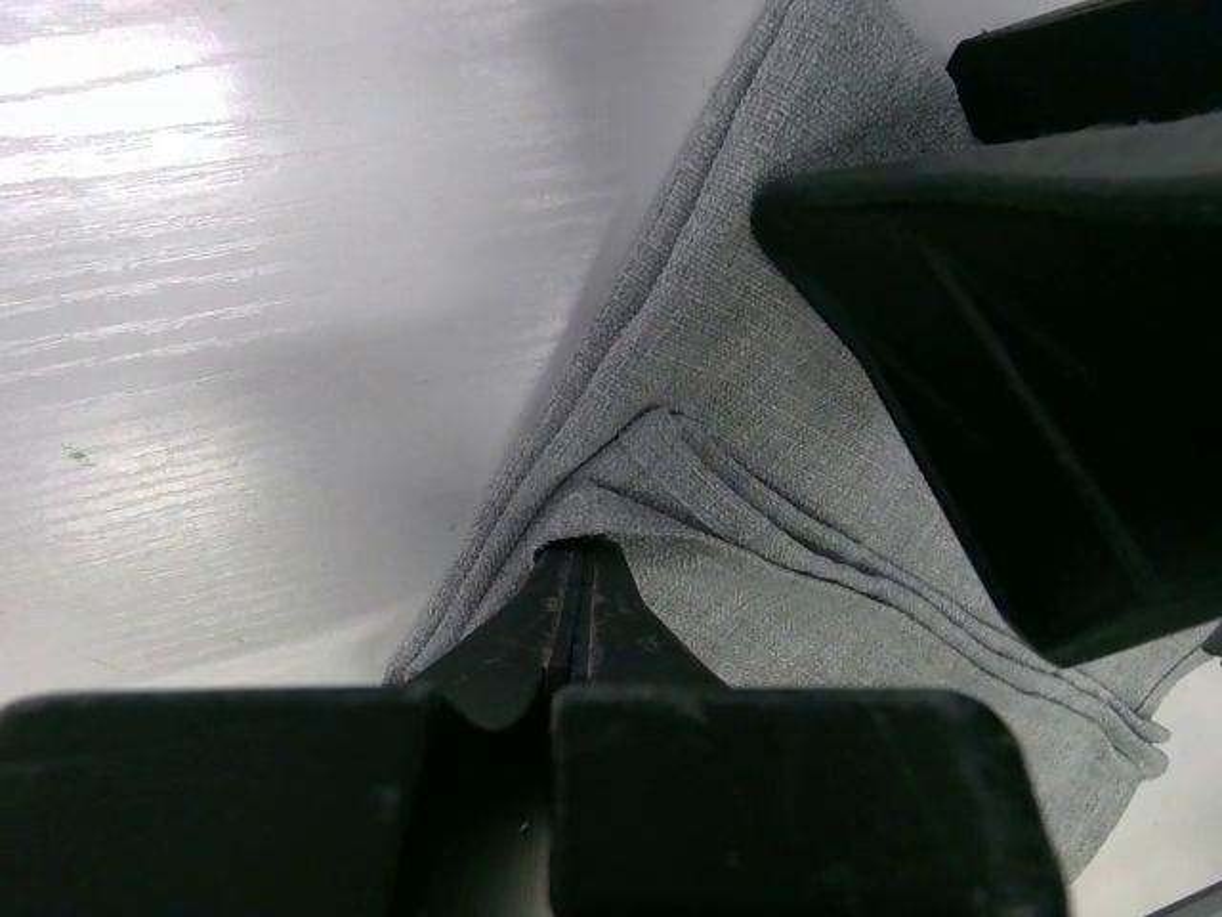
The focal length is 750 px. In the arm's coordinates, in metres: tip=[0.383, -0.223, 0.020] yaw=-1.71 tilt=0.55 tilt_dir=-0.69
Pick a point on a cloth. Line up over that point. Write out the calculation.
Cloth: pixel (802, 478)
Going straight down, the gripper lands at: (575, 529)
Error right in the picture ≈ 0.052 m
Error up in the picture ≈ 0.004 m
Picture right, in the arm's axes = (cos(yaw), sin(yaw)) = (cos(-1.71), sin(-1.71)) = (-0.139, -0.990)
Picture up, in the arm's axes = (-sin(yaw), cos(yaw)) = (0.990, -0.139)
Move = error right * picture right + error up * picture up = 0.052 * (-0.139, -0.990) + 0.004 * (0.990, -0.139) = (-0.003, -0.052) m
New position = tip + move = (0.383, -0.223) + (-0.003, -0.052) = (0.380, -0.275) m
Distance to move = sqrt((-0.003)^2 + (-0.052)^2) = 0.052 m
Lined up already (within 0.02 m)? 0.052 >= 0.02, so no
